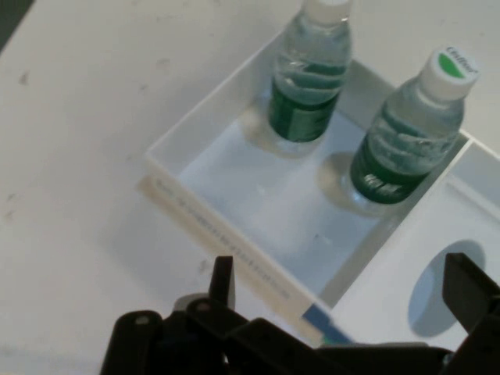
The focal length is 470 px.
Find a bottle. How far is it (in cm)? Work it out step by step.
Pixel: (414, 130)
Opposite edges: (384, 103), (447, 153)
Size in the image = sqrt((447 - 384)^2 + (153 - 103)^2) = 80 px
Actual size ≈ 5.8 cm
Distance = focal length * actual size / size in the image = 470 * 5.8 / 80 = 34.1 cm
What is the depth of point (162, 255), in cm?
43.4
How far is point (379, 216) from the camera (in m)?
0.46
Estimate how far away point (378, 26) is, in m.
0.56
